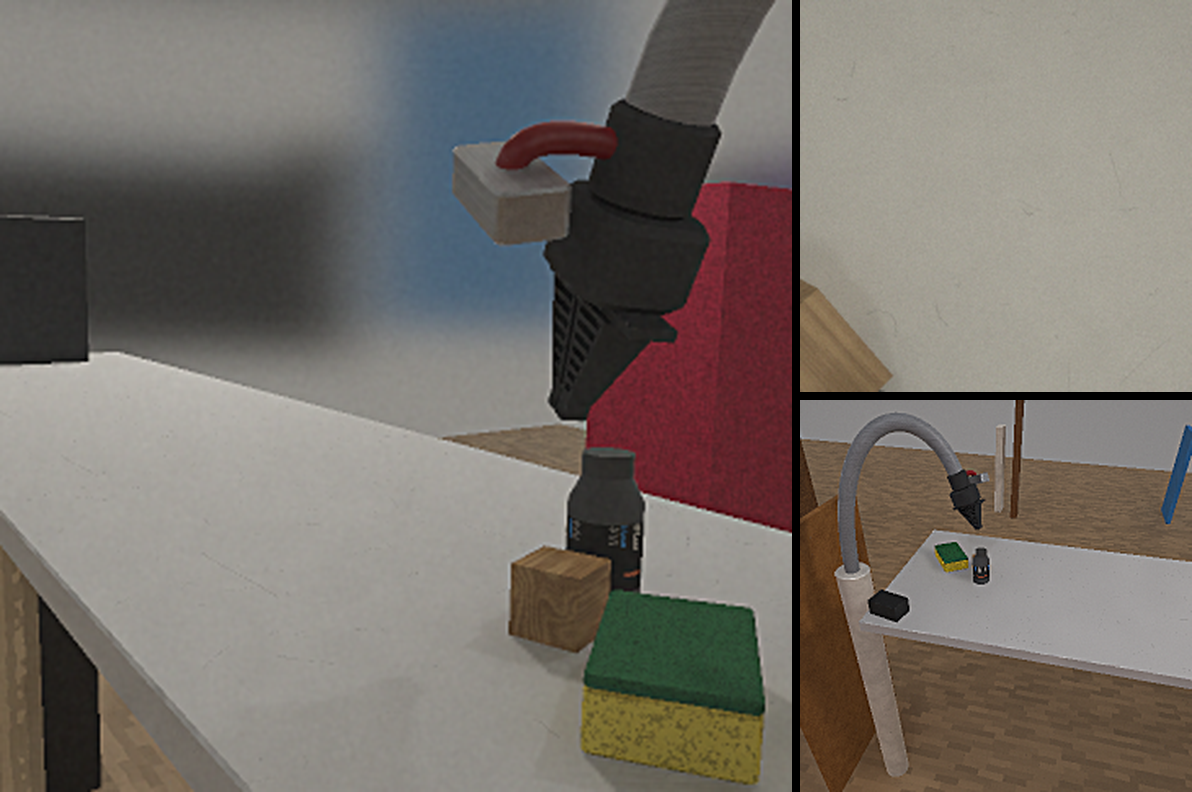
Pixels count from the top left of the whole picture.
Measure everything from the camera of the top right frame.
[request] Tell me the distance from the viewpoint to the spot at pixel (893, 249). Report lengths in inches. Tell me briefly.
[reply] Along the camera's viewing axis, the spot at pixel (893, 249) is 9.2 in out.
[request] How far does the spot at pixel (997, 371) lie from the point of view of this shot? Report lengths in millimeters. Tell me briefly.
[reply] From the viewpoint of this photo, the spot at pixel (997, 371) is 263 mm away.
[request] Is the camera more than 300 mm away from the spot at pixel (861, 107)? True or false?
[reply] false
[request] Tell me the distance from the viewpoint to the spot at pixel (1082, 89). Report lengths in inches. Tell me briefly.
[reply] The range from the camera to the spot at pixel (1082, 89) is 11.3 in.
